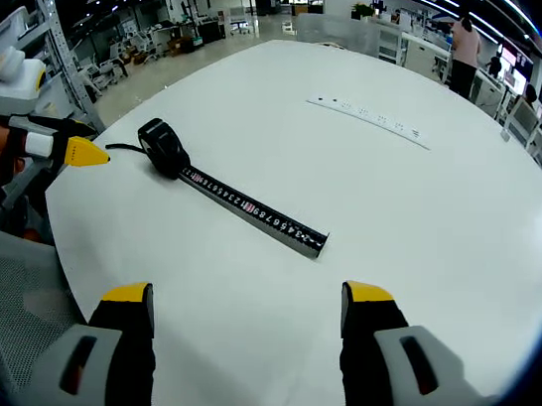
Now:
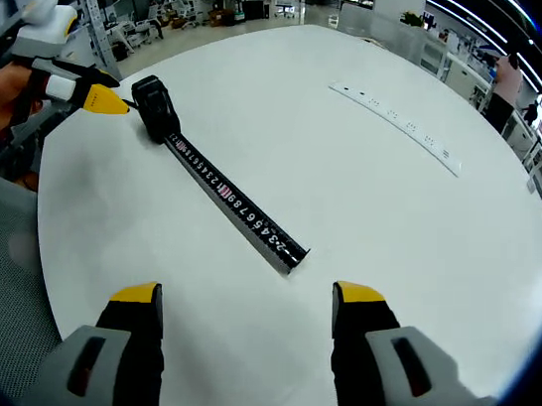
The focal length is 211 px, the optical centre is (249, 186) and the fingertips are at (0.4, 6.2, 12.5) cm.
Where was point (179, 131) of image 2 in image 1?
[190, 165]
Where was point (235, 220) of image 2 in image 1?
[264, 228]
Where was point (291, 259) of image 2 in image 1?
[316, 245]
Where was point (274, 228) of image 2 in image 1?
[297, 226]
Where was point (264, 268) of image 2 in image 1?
[293, 258]
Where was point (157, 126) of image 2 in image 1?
[170, 165]
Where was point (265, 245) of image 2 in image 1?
[294, 240]
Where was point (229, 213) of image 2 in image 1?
[258, 223]
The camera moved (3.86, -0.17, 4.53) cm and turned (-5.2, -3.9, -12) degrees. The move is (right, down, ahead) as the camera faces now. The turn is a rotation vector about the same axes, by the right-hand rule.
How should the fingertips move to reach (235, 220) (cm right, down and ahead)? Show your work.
In image 1: (264, 228)
Lens distortion: small
With the camera's turn undone = (264, 228) rotated by (5.2, 3.9, 12) degrees = (271, 212)
Shift in x = 271 − 235 = 36 px
Pixels from centre = 271 − 249 = 22 px
Depth = (focal length × move right − pixels from centre × move ahead) / shift = (211 × 3.86 − 22 × 4.53) / 36 = (814.46 − 99.66) / 36 = 714.8 / 36 = 19.9 cm
Right of the camera = (x − centre x) × depth / focal length = (235 − 249) × 19.9 / 211 = -1.3 cm
Down from the camera = (y − centre y) × depth / focal length = (220 − 186) × 19.9 / 211 = 3.2 cm
From the fingertips = (right, down, depth) − fingertips = (-1.3, 3.2, 19.9) − (0.4, 6.2, 12.5) = (-1.7, -3.0, 7.4) cm
Would the fingertips close on that exact spot? no
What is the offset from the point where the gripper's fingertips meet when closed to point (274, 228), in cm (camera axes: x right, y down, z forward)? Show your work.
In image 1: (297, 226)
Lens distortion: small
With the camera's turn undone = (297, 226) rotated by (5.2, 3.9, 12) degrees = (304, 218)
Shift in x = 304 − 274 = 30 px
Pixels from centre = 304 − 249 = 55 px
Depth = (focal length × move right − pixels from centre × move ahead) / shift = (211 × 3.86 − 55 × 4.53) / 30 = (814.46 − 249.15) / 30 = 565.31 / 30 = 18.8 cm
Right of the camera ≈ 2.2 cm
Down from the camera ≈ 3.9 cm
From the fingertips = (right, down, depth) − fingertips = (2.2, 3.9, 18.8) − (0.4, 6.2, 12.5) = (1.8, -2.3, 6.3) cm
Would the fingertips close on that exact spot? no
